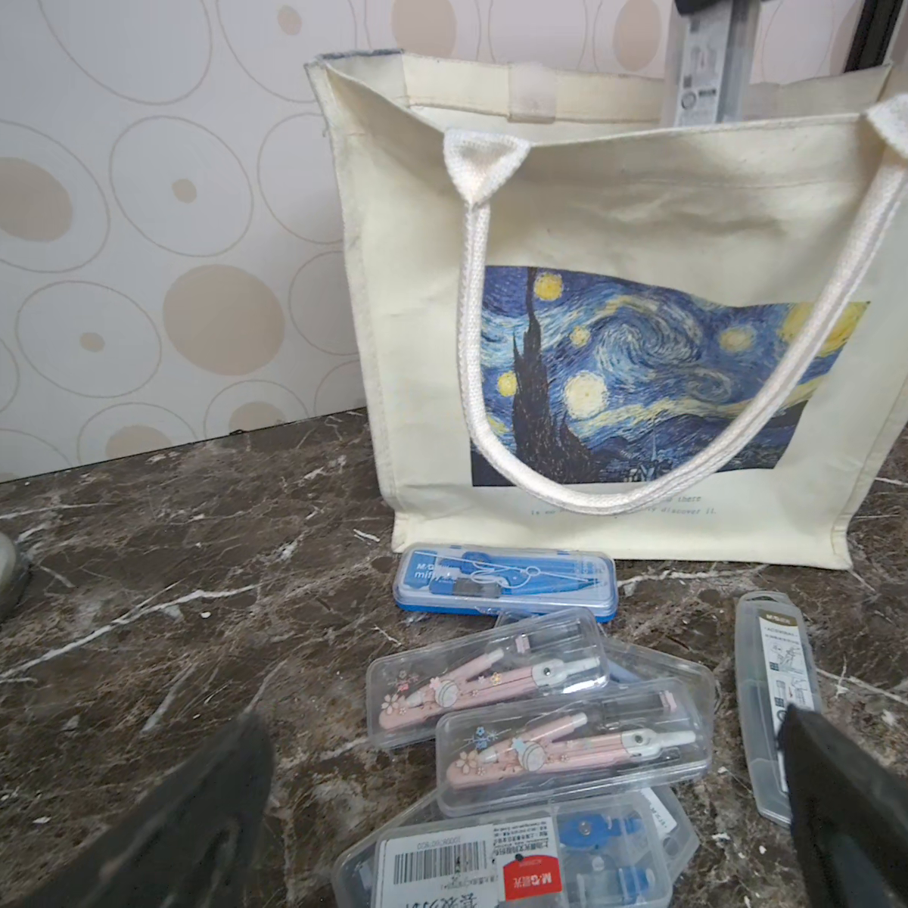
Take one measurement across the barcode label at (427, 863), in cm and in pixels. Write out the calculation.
Actual span ≈ 3.9 cm
Edge pixels: (393, 869), (487, 854)
Apparent span = √((487 − 393)² + (869 − 854)²) = 95 px
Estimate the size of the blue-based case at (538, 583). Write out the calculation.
Actual span ≈ 15.5 cm
Edge pixels: (397, 576), (616, 588)
Apparent span = √((616 − 397)² + (588 − 576)²) = 219 px
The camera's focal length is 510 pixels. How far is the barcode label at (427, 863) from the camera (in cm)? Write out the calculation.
Depth = focal length × actual span ÷ apparent span = 510 × 3.9 ÷ 95 = 20.9 cm
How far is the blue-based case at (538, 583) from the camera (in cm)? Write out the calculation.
Depth = focal length × actual span ÷ apparent span = 510 × 15.5 ÷ 219 = 36.1 cm
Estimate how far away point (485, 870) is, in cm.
21.4
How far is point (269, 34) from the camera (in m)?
0.41
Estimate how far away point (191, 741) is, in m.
0.29
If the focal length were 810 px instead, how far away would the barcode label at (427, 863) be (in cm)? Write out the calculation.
Depth = focal length × actual span ÷ apparent span = 810 × 3.9 ÷ 95 = 33.3 cm
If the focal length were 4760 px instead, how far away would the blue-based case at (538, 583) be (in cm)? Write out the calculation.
Depth = focal length × actual span ÷ apparent span = 4760 × 15.5 ÷ 219 = 336.9 cm
